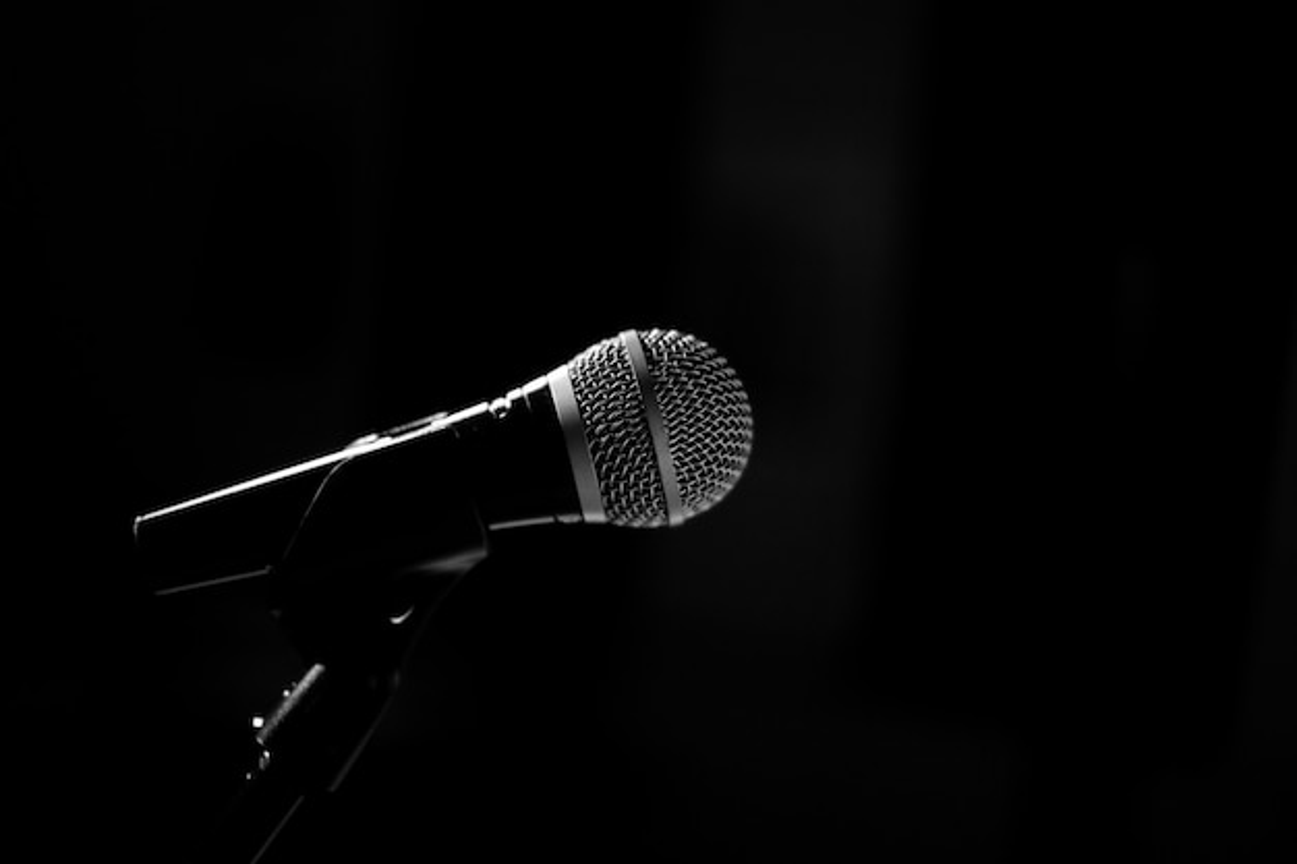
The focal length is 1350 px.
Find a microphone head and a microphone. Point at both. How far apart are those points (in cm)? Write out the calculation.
Microphone head: at (653, 427), depth ≈ 34.4 cm
Microphone: at (483, 467), depth ≈ 34.2 cm
Difference across the image ≈ 4.4 cm
Depth difference = 34.4 - 34.2 = 0.2 cm
Total distance = √(difference across the image² + depth difference²) = √(4.4² + 0.2²) = 4.4 cm
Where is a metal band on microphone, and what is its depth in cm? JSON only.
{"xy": [655, 427], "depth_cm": 34.4}
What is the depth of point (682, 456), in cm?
35.3
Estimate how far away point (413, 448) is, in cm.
34.3
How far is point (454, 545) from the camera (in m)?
0.346
